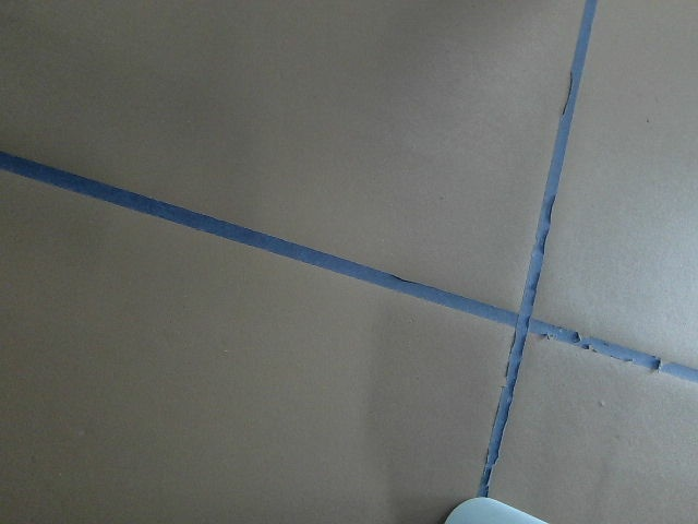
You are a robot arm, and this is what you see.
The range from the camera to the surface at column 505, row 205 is 0.370 meters.
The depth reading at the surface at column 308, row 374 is 0.327 meters.
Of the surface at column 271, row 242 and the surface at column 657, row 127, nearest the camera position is the surface at column 271, row 242.
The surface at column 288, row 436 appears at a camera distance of 0.322 meters.
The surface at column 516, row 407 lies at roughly 0.364 meters from the camera.
